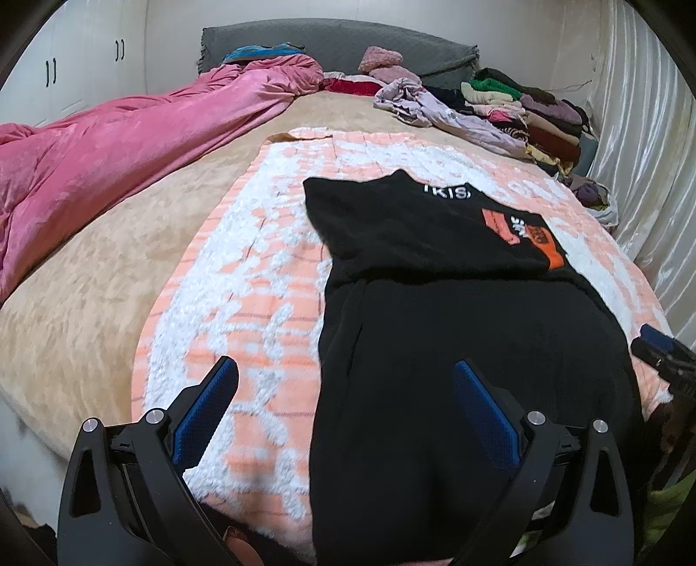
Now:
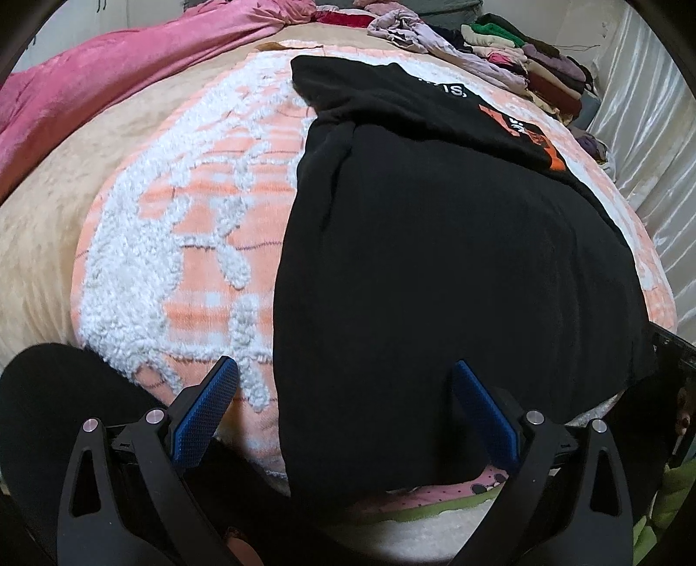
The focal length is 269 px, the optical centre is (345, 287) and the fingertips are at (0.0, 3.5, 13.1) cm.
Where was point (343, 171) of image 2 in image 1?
[357, 352]
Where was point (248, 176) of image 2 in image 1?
[276, 347]
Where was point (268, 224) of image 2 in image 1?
[298, 397]
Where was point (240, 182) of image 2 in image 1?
[271, 353]
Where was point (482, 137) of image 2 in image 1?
[483, 266]
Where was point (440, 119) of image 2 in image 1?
[443, 255]
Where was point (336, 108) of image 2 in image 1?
[348, 260]
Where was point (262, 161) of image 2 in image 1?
[287, 331]
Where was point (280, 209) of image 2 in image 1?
[307, 384]
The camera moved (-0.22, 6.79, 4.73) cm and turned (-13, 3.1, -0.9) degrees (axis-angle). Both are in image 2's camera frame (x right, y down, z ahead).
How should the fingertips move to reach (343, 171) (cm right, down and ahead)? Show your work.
Match in image 1: (357, 352)
Lens distortion: too large to triangulate
Depth by eye ≈ 13.8 cm
Right of the camera ≈ -0.1 cm
Down from the camera ≈ -6.3 cm
Offset = (right, down, depth) − fingertips = (-0.1, -6.3, 13.8) − (0.0, 3.5, 13.1) = (-0.1, -9.8, 0.7) cm
Between the fingers? no
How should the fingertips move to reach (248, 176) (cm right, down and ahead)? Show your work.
Match in image 1: (276, 347)
Lens distortion: too large to triangulate
Depth by eye ≈ 14.7 cm
Right of the camera ≈ -6.0 cm
Down from the camera ≈ -6.8 cm
Offset = (right, down, depth) − fingertips = (-6.0, -6.8, 14.7) − (0.0, 3.5, 13.1) = (-6.0, -10.3, 1.6) cm
Between the fingers? no
